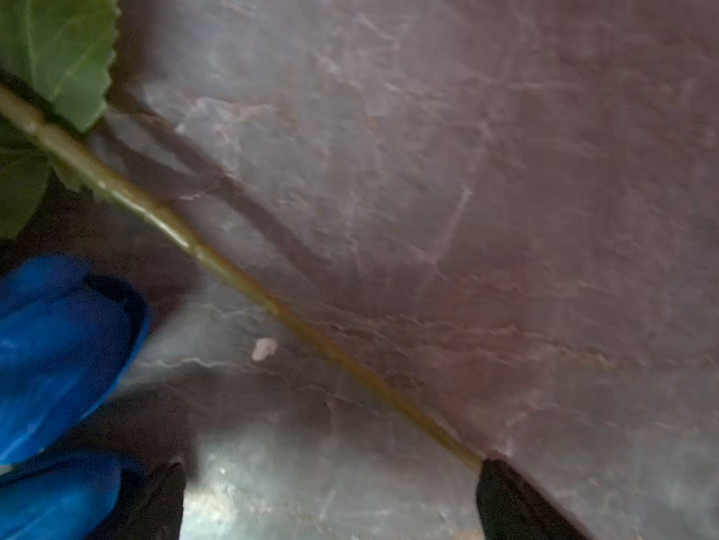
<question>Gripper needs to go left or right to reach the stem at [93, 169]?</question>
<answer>left</answer>
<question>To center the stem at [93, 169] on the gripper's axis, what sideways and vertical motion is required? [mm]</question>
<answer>left 49 mm / up 72 mm</answer>
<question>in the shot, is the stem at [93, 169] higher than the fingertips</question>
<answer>yes</answer>
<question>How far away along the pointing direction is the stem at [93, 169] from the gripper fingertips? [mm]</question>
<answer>15 mm</answer>
